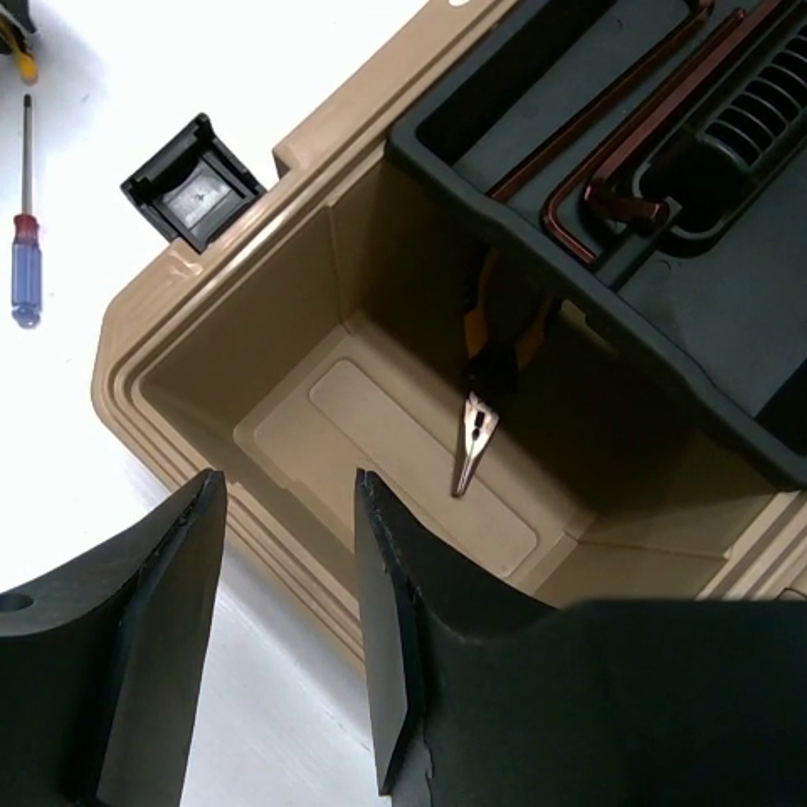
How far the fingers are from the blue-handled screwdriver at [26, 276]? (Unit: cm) 35.8 centimeters
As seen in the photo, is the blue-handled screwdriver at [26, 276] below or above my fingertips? above
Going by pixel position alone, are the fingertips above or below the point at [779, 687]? above
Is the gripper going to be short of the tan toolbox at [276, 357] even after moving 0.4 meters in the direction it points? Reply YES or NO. NO
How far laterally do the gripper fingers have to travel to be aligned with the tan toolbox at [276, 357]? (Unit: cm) 1.7 centimeters left
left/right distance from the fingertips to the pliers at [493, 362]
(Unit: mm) 113 millimeters right
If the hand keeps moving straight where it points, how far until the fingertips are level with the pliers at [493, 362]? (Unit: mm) 197 millimeters
